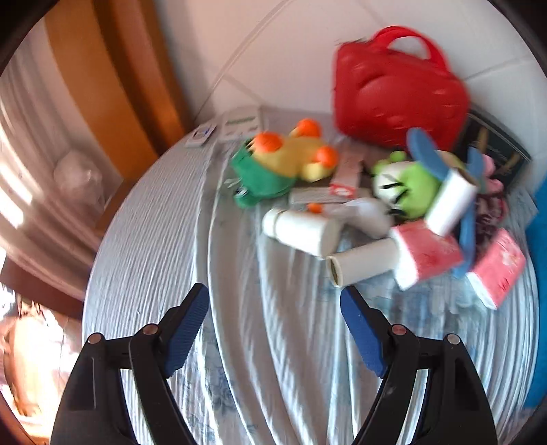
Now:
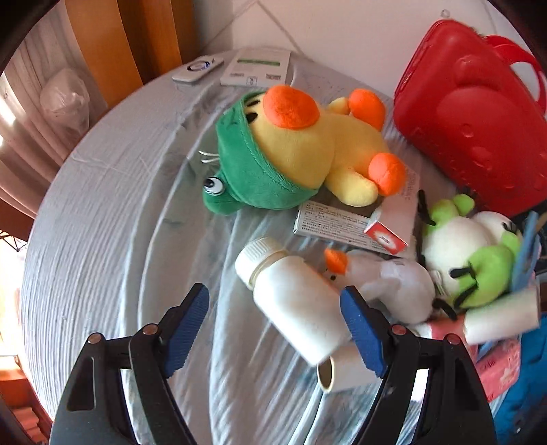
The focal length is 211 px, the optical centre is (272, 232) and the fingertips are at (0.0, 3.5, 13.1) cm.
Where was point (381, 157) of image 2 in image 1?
[321, 150]
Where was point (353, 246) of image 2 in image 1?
[325, 202]
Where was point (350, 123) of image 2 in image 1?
[302, 139]
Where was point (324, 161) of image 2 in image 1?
[293, 161]
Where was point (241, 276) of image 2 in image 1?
[268, 234]
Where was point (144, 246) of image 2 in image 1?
[205, 237]
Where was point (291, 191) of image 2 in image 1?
[281, 180]
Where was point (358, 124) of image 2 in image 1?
[306, 138]
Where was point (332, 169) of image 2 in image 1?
[299, 166]
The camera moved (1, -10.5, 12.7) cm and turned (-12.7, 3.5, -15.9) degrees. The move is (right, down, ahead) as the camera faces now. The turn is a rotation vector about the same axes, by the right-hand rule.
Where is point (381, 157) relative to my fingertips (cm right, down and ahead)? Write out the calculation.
In image 1: (321, 150)
Lens distortion: significant, but it mostly cancels in the depth
Corrected for the turn = (321, 150) rotated by (12.7, -3.5, 15.9) degrees = (342, 110)
Parallax in y = 110 - 157 = -47 px
Pixels from centre = 110 - 232 = -122 px
Depth = (focal length × move down - pixels from centre × move ahead) / parallax = (211 × (-10.5) - (-122) × 12.7) / (-47) = (-2215.5 - (-1549.4)) / (-47) = -666.1 / (-47) = 14.2 cm
Right of the camera ≈ 8.5 cm
Down from the camera ≈ -5.9 cm
From the fingertips = (right, down, depth) - fingertips = (8.5, -5.9, 14.2) - (0.0, 3.5, 13.1) = (8.5, -9.4, 1.1) cm
Between the fingers? no
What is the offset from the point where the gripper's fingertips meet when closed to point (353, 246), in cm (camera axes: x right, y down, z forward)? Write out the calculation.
In image 1: (325, 202)
Lens distortion: small
Corrected for the turn = (325, 202) rotated by (12.7, -3.5, 15.9) degrees = (327, 168)
Parallax in y = 168 - 246 = -78 px
Pixels from centre = 168 - 232 = -64 px
Depth = (focal length × move down - pixels from centre × move ahead) / parallax = (211 × (-10.5) - (-64) × 12.7) / (-78) = (-2215.5 - (-812.8)) / (-78) = -1402.7 / (-78) = 18.0 cm
Right of the camera ≈ 7.4 cm
Down from the camera ≈ 1.3 cm
From the fingertips = (right, down, depth) - fingertips = (7.4, 1.3, 18.0) - (0.0, 3.5, 13.1) = (7.4, -2.2, 4.9) cm
Between the fingers? no
